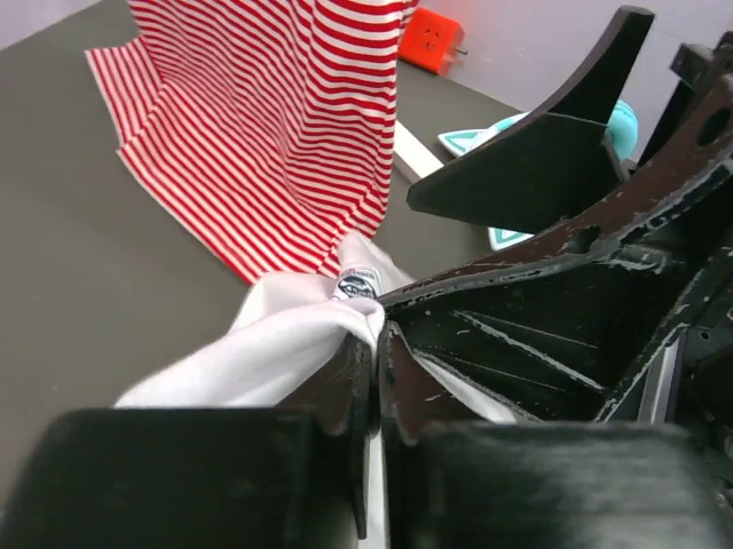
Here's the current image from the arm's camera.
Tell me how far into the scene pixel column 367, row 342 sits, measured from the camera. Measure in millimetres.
Close to 121 millimetres.
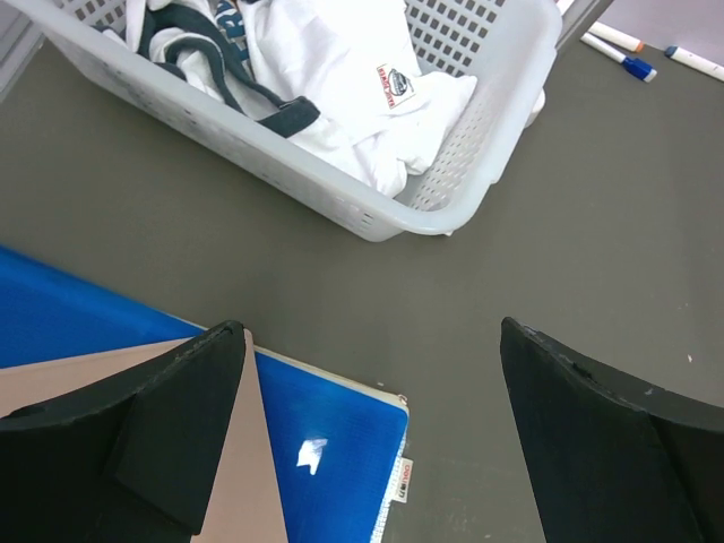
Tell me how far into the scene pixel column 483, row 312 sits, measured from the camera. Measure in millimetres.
Close to 348 millimetres.
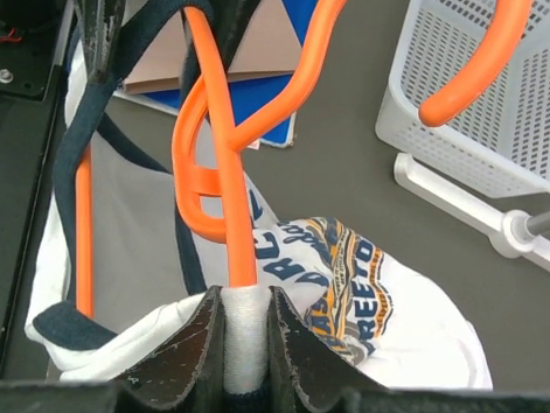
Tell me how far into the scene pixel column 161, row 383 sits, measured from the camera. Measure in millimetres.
Close to 74 millimetres.
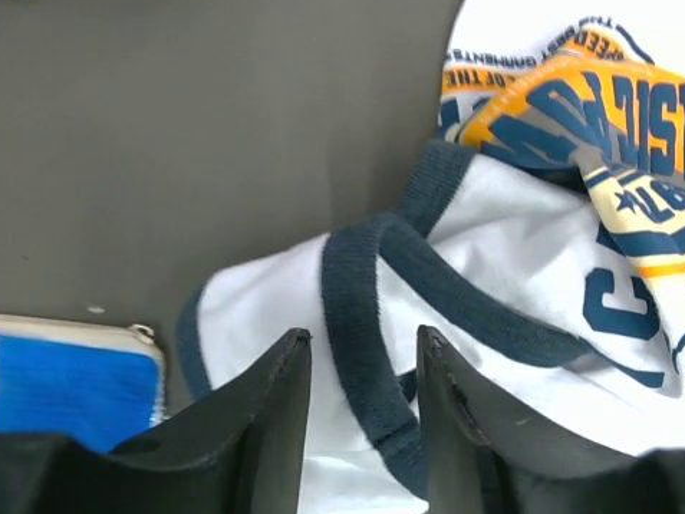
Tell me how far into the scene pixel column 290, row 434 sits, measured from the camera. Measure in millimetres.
Close to 111 millimetres.
